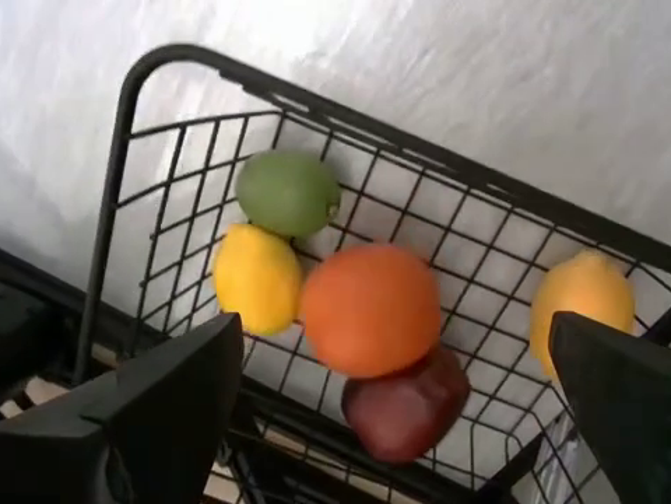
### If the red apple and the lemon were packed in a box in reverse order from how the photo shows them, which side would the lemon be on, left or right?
Right

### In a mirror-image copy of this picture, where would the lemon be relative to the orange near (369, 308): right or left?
Right

